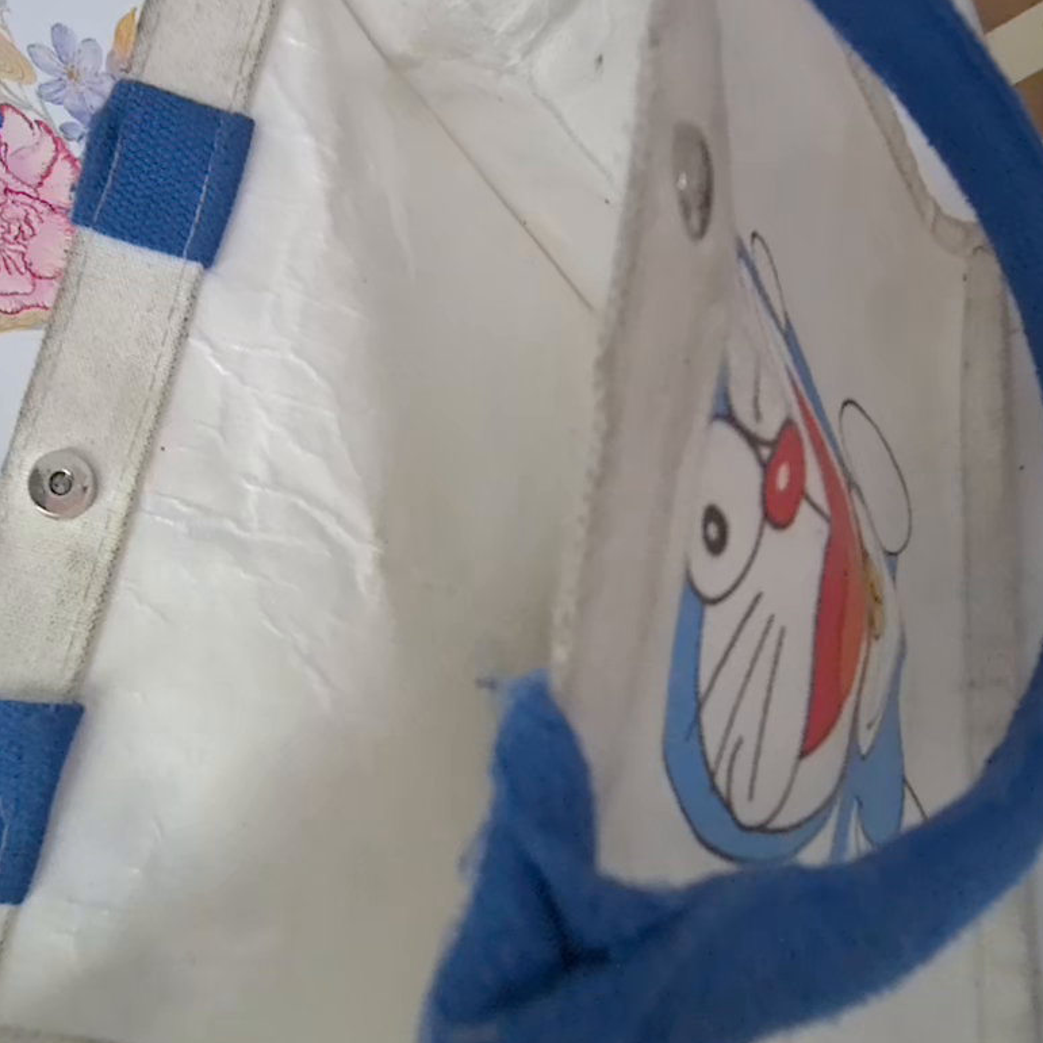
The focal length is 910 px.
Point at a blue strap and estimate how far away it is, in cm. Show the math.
Position in the image: (154, 199)
Endpoints: (137, 245), (183, 96)
Size in pixels = sqrt((183 - 137)^2 + (245 - 96)^2) = 156 px
Actual size ≈ 3.6 cm
Depth = focal length * actual size / size in pixels = 910 * 3.6 / 156 = 21.0 cm
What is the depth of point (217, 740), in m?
0.215
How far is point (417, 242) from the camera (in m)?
0.262
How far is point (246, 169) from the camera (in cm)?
23.2
